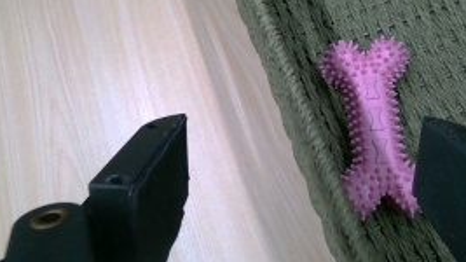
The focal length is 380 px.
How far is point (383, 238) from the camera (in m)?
0.24
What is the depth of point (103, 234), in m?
0.07
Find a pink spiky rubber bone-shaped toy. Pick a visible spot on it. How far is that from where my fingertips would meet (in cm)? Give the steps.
Where the fingertips would meet: at (294, 133), depth ≈ 11.2 cm
Pink spiky rubber bone-shaped toy: at (363, 74), depth ≈ 24.6 cm
Forward = object depth − fingertip depth = 24.6 − 11.2 = 13.4 cm
Right of the fingertips ≈ 5.5 cm
Down from the fingertips ≈ -3.1 cm
Distance = √(forward² + right² + down²) = √(13.4² + 5.5² + (-3.1)²) = 14.8 cm
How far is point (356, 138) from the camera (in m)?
0.24
